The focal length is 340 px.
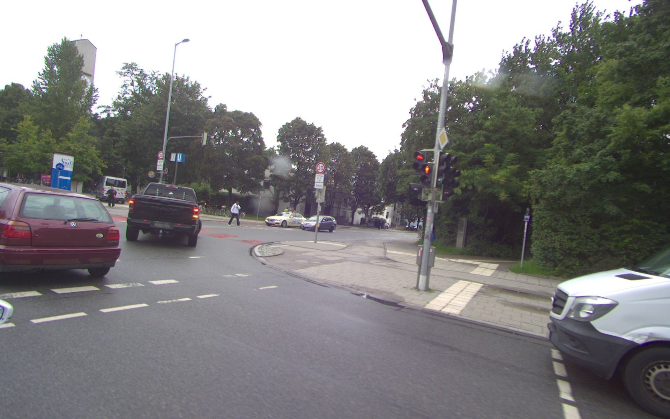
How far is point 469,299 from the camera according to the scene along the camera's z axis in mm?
8170

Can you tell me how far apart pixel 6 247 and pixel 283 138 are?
4150 centimetres

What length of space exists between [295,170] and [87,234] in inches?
1620

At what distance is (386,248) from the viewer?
19.2 meters

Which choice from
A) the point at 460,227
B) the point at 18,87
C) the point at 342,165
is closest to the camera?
the point at 460,227

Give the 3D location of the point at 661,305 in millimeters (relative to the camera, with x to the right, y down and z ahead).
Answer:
(3301, 849, 3499)

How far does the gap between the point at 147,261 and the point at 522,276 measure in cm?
1245

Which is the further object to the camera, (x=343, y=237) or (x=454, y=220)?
(x=343, y=237)

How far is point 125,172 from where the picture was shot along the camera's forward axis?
49627mm

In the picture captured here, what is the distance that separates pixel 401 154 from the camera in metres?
25.7

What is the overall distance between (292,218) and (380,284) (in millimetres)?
23908

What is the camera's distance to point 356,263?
39.6 ft

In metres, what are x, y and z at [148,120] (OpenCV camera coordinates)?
(-21.03, -10.57, 38.45)

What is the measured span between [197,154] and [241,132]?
17.6 ft

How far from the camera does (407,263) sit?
537 inches

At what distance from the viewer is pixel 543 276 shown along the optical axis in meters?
13.2

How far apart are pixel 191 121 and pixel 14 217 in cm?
3835

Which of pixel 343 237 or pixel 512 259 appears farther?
pixel 343 237

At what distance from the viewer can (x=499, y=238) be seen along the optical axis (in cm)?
2089

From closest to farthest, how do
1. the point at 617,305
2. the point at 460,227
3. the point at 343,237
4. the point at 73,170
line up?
the point at 617,305
the point at 460,227
the point at 343,237
the point at 73,170

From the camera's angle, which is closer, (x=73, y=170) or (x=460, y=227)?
(x=460, y=227)

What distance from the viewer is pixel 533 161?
2292 cm

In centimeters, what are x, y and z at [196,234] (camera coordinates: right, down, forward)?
(-464, 49, 1141)
